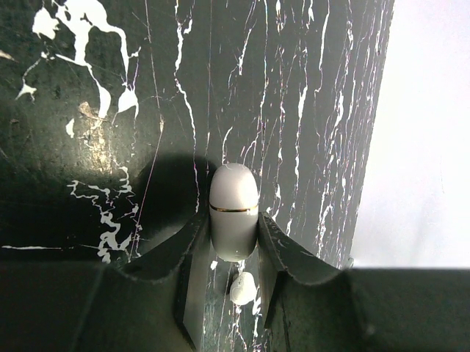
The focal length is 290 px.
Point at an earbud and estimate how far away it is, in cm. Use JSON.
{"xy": [233, 190], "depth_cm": 12.4}
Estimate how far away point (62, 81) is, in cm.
8.9
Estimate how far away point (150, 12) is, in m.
0.110
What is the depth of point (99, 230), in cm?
11.1
